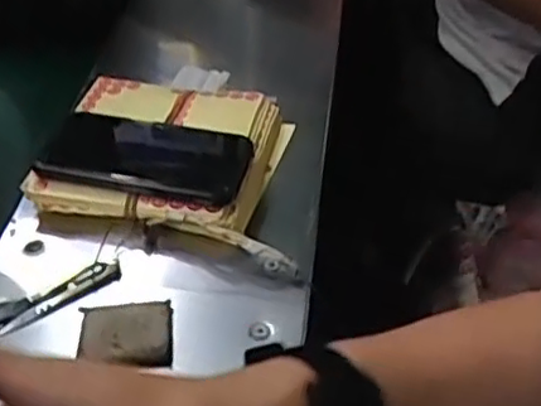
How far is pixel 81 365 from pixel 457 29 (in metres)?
0.820

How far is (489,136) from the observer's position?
1.071 meters

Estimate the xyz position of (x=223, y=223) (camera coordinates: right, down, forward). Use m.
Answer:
(-0.035, 0.016, 0.565)

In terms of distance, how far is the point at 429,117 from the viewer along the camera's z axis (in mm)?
1034

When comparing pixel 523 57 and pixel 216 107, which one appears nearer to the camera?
pixel 216 107

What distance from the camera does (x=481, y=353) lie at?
1.236 ft

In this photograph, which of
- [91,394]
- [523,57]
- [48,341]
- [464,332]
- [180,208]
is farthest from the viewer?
[523,57]

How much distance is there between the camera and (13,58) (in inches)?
34.15

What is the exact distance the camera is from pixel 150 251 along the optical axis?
1.939 ft

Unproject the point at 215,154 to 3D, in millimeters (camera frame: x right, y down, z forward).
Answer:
(-46, -40, 628)

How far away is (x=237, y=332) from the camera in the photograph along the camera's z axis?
52.4 centimetres

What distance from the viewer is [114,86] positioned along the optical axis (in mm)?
684

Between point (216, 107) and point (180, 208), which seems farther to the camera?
point (216, 107)

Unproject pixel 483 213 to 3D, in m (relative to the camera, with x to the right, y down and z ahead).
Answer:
(0.333, 0.017, 1.192)

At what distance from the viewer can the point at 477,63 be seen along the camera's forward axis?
3.268 feet

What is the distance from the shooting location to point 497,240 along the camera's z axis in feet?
4.001

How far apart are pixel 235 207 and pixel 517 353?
253 mm

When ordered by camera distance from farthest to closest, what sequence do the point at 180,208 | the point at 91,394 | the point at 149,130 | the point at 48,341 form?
the point at 149,130 > the point at 180,208 > the point at 48,341 > the point at 91,394

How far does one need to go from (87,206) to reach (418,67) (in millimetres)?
561

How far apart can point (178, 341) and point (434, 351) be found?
8.30 inches

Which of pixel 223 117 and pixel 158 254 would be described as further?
pixel 223 117

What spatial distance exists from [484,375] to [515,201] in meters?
0.853
